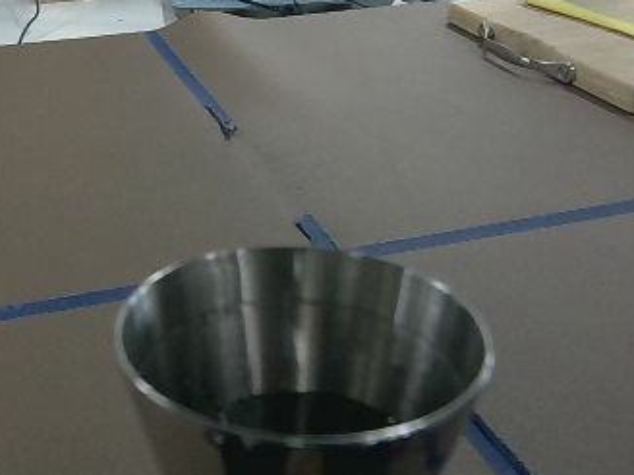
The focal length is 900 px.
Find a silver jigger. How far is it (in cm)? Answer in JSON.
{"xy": [306, 381], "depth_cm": 18.3}
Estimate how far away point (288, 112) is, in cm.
55.9
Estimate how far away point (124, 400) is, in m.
0.306
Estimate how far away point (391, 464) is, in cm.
13.7
